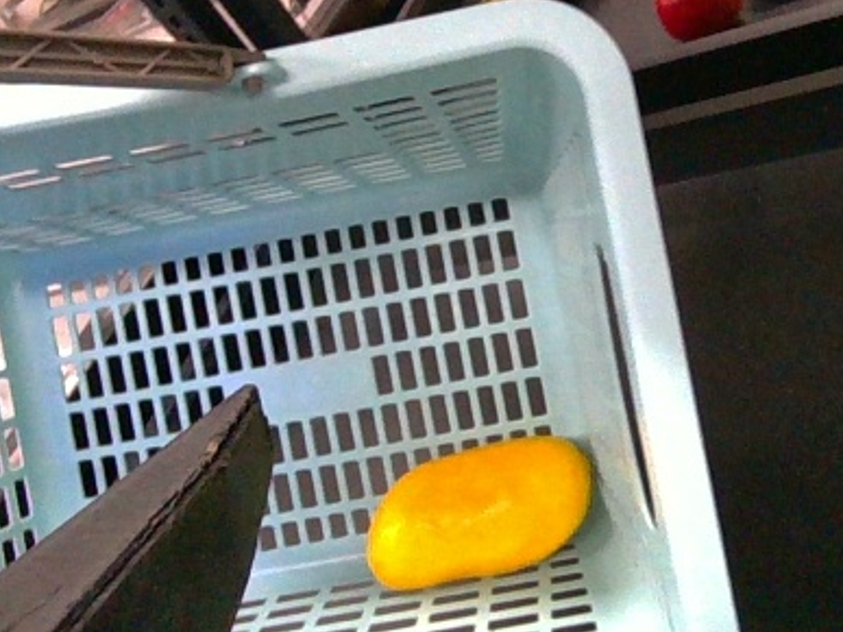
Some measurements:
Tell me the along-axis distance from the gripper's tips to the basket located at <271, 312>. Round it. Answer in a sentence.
The basket located at <271, 312> is 0.33 meters ahead.
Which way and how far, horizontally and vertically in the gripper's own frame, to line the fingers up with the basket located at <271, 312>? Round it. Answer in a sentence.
Shift 0.16 meters to the left and 0.23 meters down.
